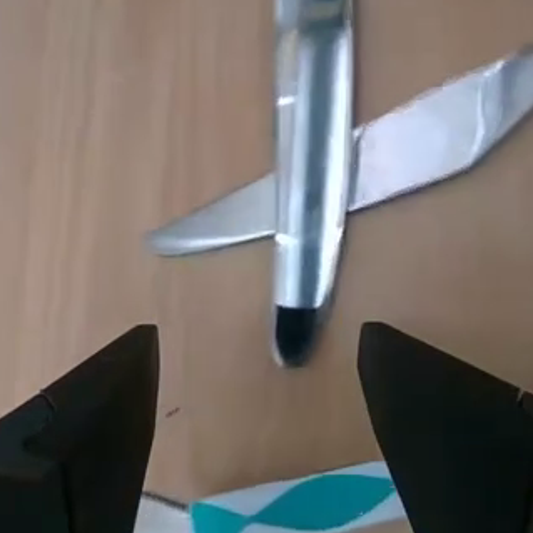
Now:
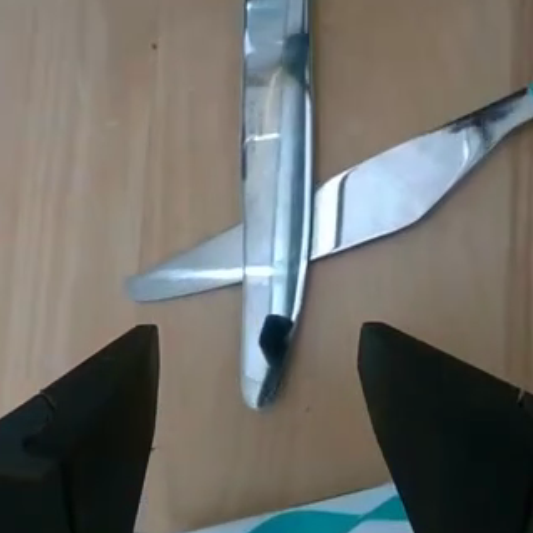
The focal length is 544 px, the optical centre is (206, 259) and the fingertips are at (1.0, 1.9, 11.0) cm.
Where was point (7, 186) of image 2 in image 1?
[22, 140]
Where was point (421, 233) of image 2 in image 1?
[473, 178]
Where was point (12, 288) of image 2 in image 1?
[28, 246]
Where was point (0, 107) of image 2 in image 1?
[14, 57]
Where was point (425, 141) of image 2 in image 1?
[477, 79]
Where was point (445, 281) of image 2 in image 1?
[497, 233]
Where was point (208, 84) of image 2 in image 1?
[236, 24]
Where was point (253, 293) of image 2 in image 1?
[282, 252]
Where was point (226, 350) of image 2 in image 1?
[254, 308]
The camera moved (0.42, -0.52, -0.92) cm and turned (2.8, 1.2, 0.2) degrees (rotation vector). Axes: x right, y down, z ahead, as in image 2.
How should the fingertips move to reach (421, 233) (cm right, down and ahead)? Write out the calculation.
Match in image 1: (473, 178)
Lens distortion: small
With the camera's turn undone = (473, 178) rotated by (-2.8, -1.2, -0.2) degrees = (457, 205)
Shift in x = 457 - 421 = 36 px
Pixels from centre = 457 - 206 = 251 px
Depth = (focal length * move right - pixels from centre * move ahead) / shift = (544 * 0.42 - 251 * (-0.92)) / 36 = (228.48 - (-230.92)) / 36 = 459.4 / 36 = 12.8 cm
Right of the camera = (x - centre x) * depth / focal length = (421 - 206) * 12.8 / 544 = 5.1 cm
Down from the camera = (y - centre y) * depth / focal length = (233 - 259) * 12.8 / 544 = -0.6 cm
Offset = (right, down, depth) - fingertips = (5.1, -0.6, 12.8) - (1.0, 1.9, 11.0) = (4.1, -2.5, 1.8) cm
Between the fingers? no
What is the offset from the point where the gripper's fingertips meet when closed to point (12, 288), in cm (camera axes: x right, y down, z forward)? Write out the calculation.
Match in image 1: (28, 246)
Lens distortion: small
With the camera's turn undone = (28, 246) rotated by (-2.8, -1.2, -0.2) degrees = (15, 273)
Shift in y = 273 - 288 = -15 px
Pixels from centre = 273 - 259 = 14 px
Depth = (focal length * move down - pixels from centre * move ahead) / shift = (544 * (-0.52) - 14 * (-0.92)) / (-15) = (-282.88 - (-12.88)) / (-15) = -270 / (-15) = 18.0 cm
Right of the camera = (x - centre x) * depth / focal length = (12 - 206) * 18.0 / 544 = -6.4 cm
Down from the camera = (y - centre y) * depth / focal length = (288 - 259) * 18.0 / 544 = 1.0 cm
Offset = (right, down, depth) - fingertips = (-6.4, 1.0, 18.0) - (1.0, 1.9, 11.0) = (-7.4, -0.9, 7.0) cm
Between the fingers? no
